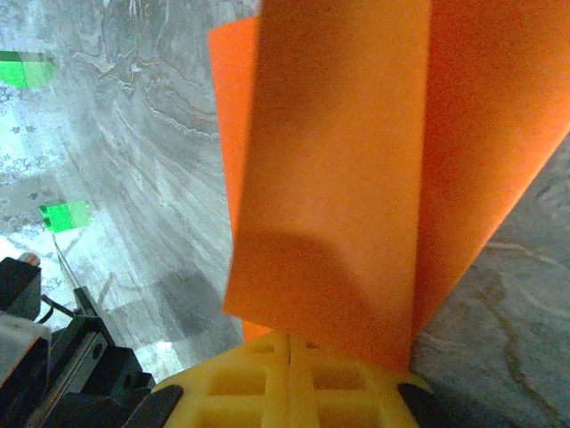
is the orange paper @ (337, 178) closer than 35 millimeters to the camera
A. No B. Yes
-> A. No
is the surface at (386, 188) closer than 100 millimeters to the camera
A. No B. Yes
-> B. Yes
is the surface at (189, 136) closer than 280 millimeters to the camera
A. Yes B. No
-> A. Yes
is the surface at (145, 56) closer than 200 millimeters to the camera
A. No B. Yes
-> B. Yes
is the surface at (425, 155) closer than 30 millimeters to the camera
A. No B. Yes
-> A. No
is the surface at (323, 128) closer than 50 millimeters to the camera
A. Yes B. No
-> B. No
